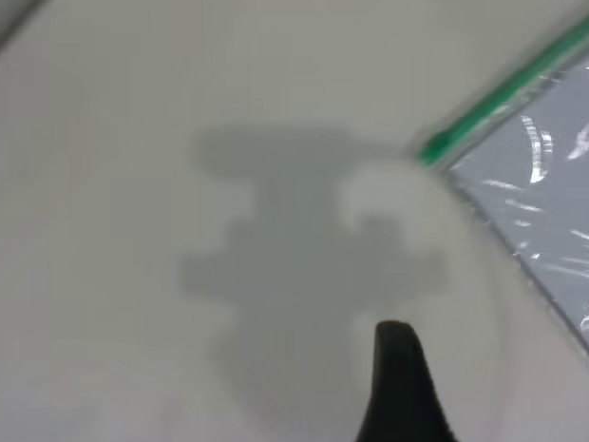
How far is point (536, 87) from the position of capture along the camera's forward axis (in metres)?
0.347

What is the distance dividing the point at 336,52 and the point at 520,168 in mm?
131

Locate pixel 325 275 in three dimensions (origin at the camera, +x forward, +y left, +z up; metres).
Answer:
(0.366, -0.020, -0.034)

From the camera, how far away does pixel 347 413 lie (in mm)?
89

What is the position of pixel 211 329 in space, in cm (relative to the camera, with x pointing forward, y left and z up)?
(37.2, 5.3, -7.0)

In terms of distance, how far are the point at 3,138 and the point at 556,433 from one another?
1.292ft

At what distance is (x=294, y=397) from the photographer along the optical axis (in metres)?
0.375

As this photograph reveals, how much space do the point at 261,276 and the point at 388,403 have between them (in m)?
0.275

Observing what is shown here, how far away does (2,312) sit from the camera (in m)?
0.376

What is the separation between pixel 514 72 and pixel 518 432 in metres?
0.225

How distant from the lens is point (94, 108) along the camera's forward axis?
361 millimetres

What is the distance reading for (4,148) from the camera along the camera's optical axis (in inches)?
14.37

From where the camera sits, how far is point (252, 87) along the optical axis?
1.168 feet

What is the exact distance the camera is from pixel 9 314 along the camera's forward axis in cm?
37.6

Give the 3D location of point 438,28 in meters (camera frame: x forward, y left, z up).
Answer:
(0.349, -0.085, 0.114)

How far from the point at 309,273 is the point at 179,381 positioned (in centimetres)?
11.0

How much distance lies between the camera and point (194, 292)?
1.213 feet

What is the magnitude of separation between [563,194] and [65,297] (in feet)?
1.036
